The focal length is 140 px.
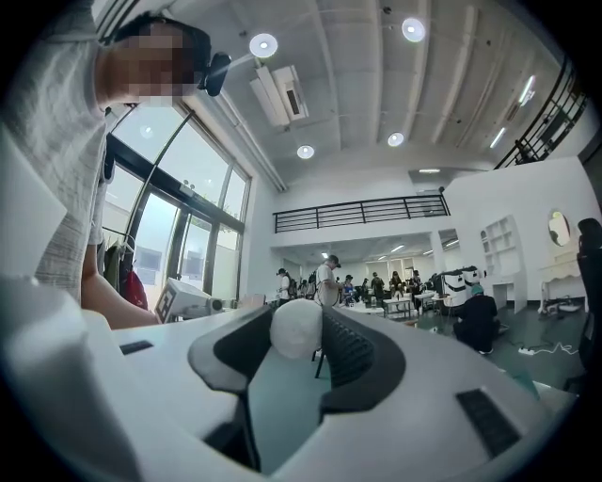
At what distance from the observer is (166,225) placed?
6.349 feet

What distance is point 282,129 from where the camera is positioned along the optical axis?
4.020m

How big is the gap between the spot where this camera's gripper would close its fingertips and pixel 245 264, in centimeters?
379.2

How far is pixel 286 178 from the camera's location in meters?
5.543

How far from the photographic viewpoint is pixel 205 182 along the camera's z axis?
9.111 ft

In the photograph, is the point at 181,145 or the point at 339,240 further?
the point at 339,240

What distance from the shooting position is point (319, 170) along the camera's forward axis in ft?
17.081

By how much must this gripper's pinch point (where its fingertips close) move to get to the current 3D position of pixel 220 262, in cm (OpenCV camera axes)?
(-181.2, 52.5, 297.3)

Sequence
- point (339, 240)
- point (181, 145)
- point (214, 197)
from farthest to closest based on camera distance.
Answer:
point (339, 240) → point (214, 197) → point (181, 145)

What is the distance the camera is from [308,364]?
1.589 meters

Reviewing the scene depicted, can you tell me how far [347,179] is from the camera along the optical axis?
15.758ft

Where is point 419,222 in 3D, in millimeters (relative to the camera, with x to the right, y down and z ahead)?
(3745, -463, 3616)

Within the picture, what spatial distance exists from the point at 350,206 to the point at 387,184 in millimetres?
1592

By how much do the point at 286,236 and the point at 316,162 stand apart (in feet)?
10.726

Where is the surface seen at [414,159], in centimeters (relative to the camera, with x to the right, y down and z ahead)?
(448.4, -301.1, 417.1)

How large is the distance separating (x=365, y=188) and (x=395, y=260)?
3.757 meters

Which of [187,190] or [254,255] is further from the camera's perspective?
[254,255]

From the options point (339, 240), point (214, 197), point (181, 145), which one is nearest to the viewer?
point (181, 145)

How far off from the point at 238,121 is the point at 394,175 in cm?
523.0

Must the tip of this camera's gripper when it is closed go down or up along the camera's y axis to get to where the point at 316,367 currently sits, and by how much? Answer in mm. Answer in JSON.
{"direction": "down", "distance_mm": 1689}

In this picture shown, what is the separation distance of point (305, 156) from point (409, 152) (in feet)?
13.867

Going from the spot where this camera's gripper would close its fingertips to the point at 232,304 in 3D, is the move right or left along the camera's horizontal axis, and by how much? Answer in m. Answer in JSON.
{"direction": "left", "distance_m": 1.615}

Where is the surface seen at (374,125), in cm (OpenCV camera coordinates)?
(261.4, -381.4, 375.5)

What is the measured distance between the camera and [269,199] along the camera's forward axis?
4952mm

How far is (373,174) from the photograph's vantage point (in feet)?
14.946

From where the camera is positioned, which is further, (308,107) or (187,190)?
(308,107)

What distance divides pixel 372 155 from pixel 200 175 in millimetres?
5722
